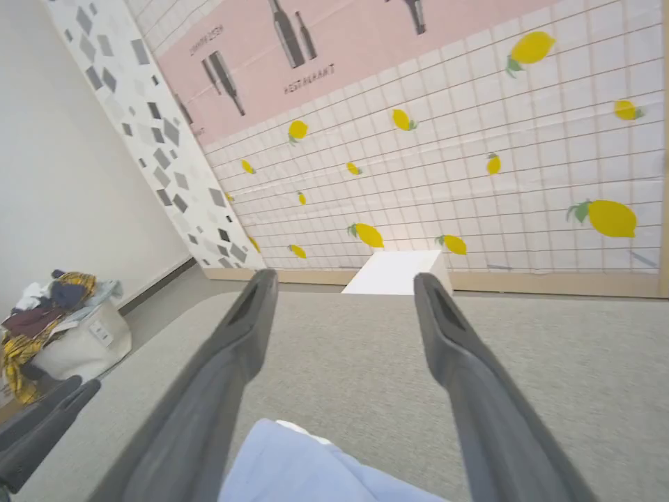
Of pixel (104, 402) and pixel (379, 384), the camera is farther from pixel (104, 402).
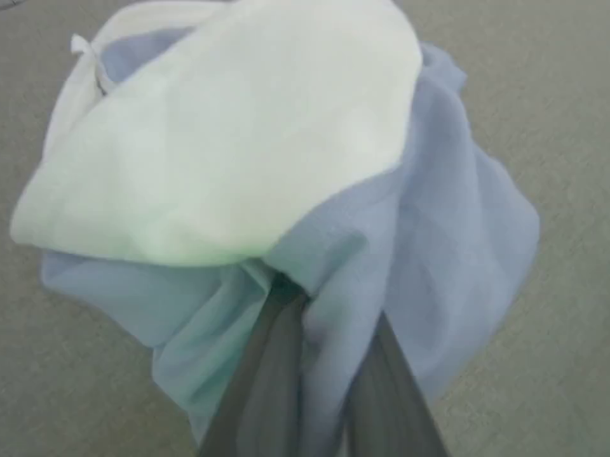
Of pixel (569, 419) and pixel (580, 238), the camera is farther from pixel (580, 238).
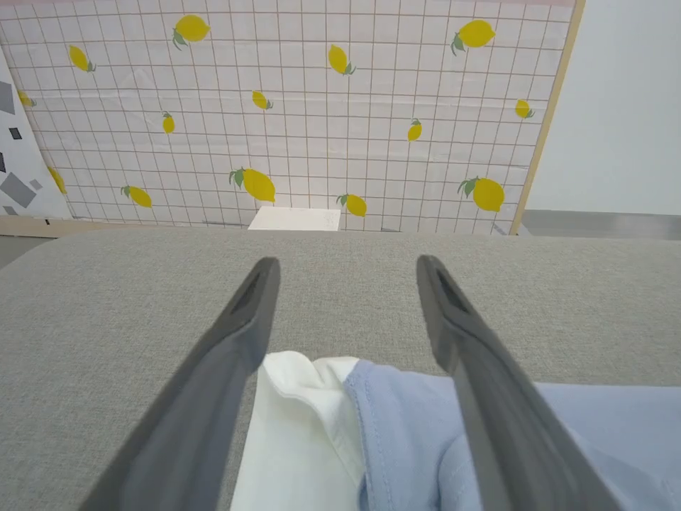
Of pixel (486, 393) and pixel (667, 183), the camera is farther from pixel (667, 183).
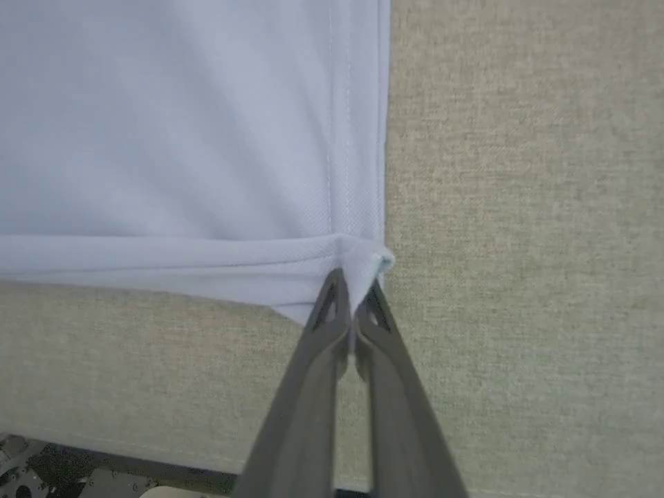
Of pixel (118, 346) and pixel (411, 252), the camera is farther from pixel (118, 346).
